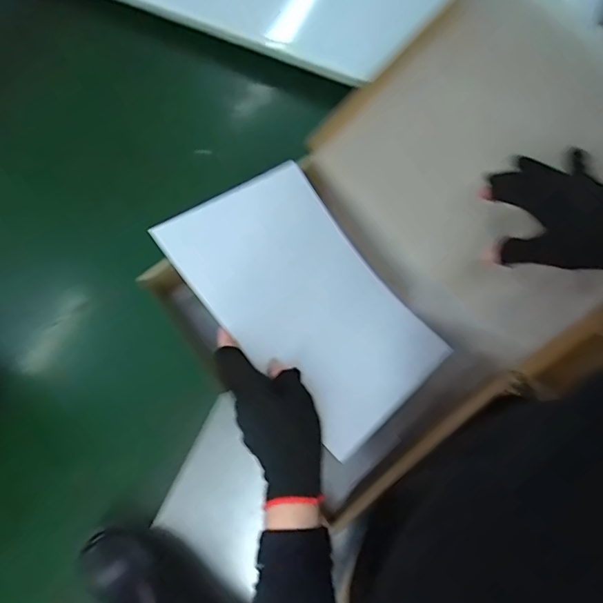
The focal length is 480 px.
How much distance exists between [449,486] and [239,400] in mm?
227

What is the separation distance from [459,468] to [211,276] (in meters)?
0.325

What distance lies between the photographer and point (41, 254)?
974 millimetres

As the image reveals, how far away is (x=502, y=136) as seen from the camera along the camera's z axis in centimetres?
48.5

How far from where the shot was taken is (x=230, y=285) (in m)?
0.534

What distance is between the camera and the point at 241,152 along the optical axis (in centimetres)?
103.4

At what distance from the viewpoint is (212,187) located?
3.490ft

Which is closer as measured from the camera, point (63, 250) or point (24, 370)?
point (24, 370)

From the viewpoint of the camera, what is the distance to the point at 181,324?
56.5cm

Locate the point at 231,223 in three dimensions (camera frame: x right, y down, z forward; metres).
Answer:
(-0.077, -0.086, 0.531)

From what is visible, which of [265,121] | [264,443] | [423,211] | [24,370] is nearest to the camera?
[264,443]

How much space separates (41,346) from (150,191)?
1.277 feet

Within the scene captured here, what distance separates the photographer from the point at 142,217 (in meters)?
1.053

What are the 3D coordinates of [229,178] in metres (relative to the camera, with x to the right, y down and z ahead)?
(-0.158, -0.269, 1.055)

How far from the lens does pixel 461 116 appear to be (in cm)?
47.6

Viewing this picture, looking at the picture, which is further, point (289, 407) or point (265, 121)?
point (265, 121)

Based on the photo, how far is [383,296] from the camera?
0.555m

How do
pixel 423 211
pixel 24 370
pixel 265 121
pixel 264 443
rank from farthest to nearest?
pixel 265 121, pixel 24 370, pixel 423 211, pixel 264 443

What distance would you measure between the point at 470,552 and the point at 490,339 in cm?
20.5

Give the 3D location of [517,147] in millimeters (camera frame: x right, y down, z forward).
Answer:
(218, -155, 486)

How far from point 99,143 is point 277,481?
87.3 centimetres

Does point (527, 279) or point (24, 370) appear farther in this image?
point (24, 370)

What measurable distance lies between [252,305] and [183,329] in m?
0.094
